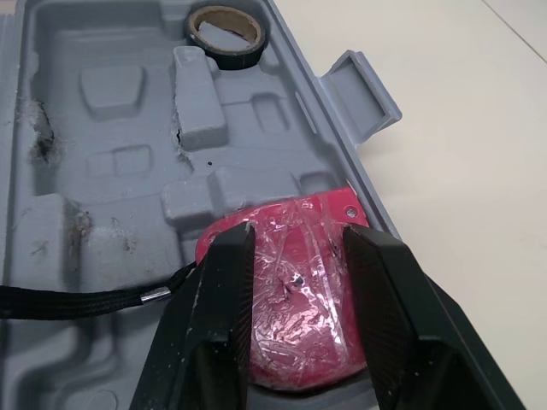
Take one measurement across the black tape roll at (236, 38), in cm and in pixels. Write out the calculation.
True size ~ 3.7 cm
Endpoints: (190, 38), (265, 38)
Size in the image = 265 - 190 = 75 px
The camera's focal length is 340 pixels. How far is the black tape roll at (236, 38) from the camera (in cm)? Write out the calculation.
Depth = focal length * true size / size in the image = 340 * 3.7 / 75 = 16.8 cm
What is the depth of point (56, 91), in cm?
13.8
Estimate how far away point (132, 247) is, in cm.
10.8
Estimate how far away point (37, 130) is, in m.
0.122
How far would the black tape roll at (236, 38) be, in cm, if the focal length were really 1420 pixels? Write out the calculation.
Depth = focal length * true size / size in the image = 1420 * 3.7 / 75 = 70.1 cm
